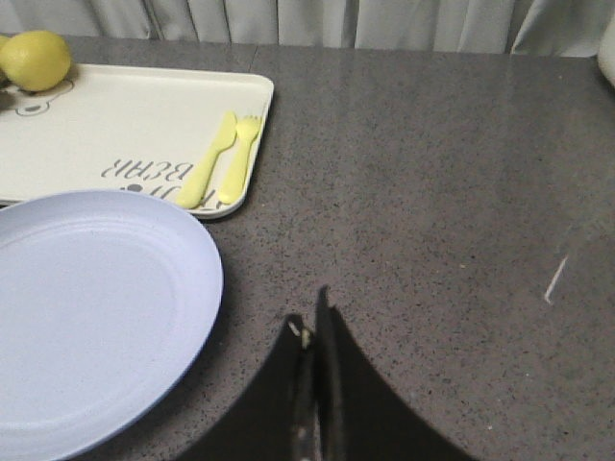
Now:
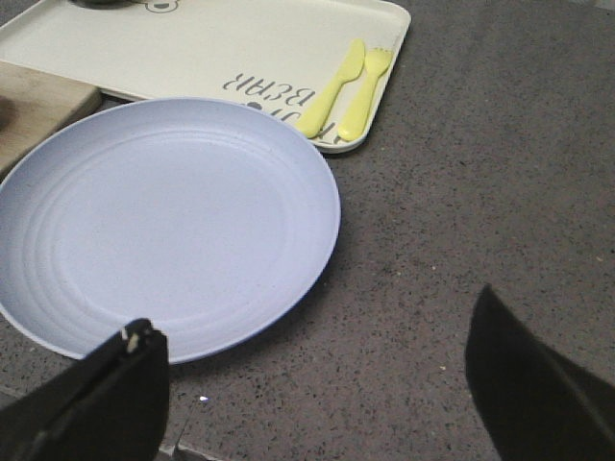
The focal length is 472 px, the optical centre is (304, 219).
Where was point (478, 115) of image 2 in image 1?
[344, 160]
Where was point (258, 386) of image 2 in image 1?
[163, 459]
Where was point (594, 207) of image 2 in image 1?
[452, 222]
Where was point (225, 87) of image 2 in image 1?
[103, 175]
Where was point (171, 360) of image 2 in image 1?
[61, 457]
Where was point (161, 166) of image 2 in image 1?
[43, 263]
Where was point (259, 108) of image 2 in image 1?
[139, 189]
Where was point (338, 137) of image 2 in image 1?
[220, 202]
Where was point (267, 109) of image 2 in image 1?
[147, 189]
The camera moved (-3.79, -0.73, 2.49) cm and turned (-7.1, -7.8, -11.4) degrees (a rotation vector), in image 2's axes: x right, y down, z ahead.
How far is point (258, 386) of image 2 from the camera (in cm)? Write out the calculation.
Same point in image 1: (163, 459)
Lens distortion: small
Without the rotation = (163, 459) rotated by (7.1, 7.8, 11.4) degrees = (200, 360)
Disparity in x = 200 - 258 = -58 px
Pixels from centre = 200 - 304 = -104 px
Depth = (focal length × move right - pixels from centre × move ahead) / disparity = (472 × (-3.79) - (-104) × 2.49) / (-58) = (-1788.88 - (-258.96)) / (-58) = -1529.92 / (-58) = 26.4 cm
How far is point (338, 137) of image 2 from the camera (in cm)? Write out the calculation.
Same point in image 1: (220, 202)
Lens distortion: small
Without the rotation = (220, 202) rotated by (7.1, 7.8, 11.4) degrees = (295, 134)
Disparity in x = 295 - 338 = -43 px
Pixels from centre = 295 - 304 = -9 px
Depth = (focal length × move right - pixels from centre × move ahead) / disparity = (472 × (-3.79) - (-9) × 2.49) / (-43) = (-1788.88 - (-22.41)) / (-43) = -1766.47 / (-43) = 41.1 cm
